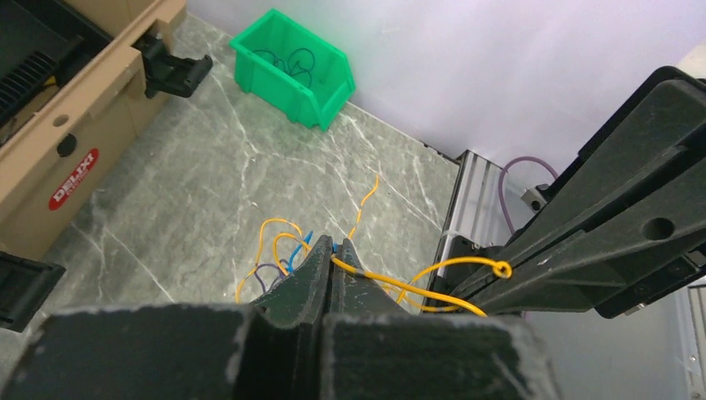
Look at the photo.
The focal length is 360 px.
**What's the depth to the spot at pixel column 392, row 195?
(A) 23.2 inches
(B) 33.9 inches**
A

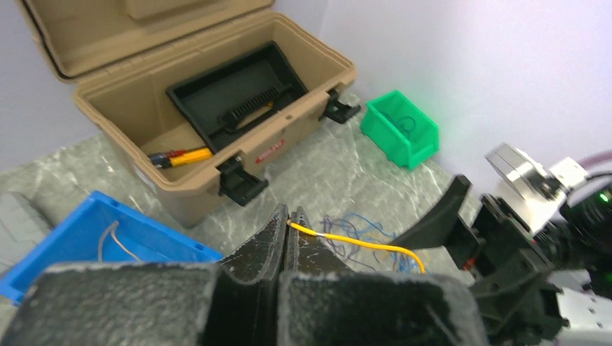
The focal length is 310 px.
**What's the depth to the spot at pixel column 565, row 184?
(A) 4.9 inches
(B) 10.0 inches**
B

